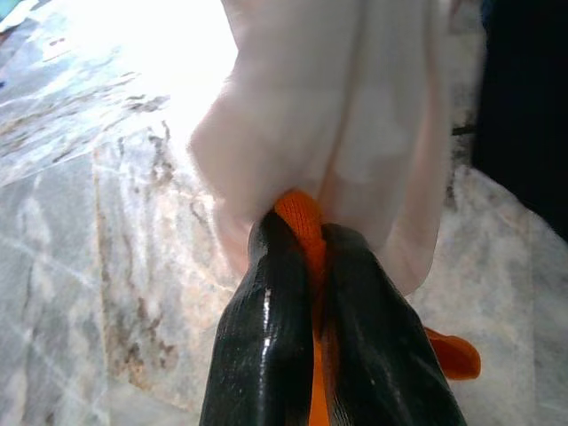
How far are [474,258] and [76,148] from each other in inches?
44.94

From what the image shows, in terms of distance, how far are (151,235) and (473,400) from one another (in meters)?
0.767

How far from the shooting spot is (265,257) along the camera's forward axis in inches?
2.69

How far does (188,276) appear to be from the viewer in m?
0.830

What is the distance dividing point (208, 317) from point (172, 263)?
0.542ft

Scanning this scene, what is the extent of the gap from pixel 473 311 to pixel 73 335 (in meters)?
0.852

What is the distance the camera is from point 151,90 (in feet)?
3.912

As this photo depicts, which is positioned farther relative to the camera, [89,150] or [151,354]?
[89,150]

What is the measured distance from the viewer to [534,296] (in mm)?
681

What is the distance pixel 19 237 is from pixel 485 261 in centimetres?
115.7

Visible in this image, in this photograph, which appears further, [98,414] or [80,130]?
[80,130]

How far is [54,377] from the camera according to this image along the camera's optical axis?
77.0 centimetres

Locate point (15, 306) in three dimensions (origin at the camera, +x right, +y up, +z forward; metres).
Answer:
(-0.656, -0.227, 0.871)

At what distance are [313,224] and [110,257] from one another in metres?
0.931

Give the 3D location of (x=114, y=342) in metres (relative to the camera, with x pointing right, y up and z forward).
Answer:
(-0.374, -0.282, 0.784)

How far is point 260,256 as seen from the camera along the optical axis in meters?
0.070

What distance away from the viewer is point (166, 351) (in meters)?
0.755

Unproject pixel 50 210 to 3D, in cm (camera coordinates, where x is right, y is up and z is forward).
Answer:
(-65.9, 0.6, 100.2)

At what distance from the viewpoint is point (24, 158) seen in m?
1.133

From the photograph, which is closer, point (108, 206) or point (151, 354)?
point (151, 354)

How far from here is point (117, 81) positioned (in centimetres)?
125.5
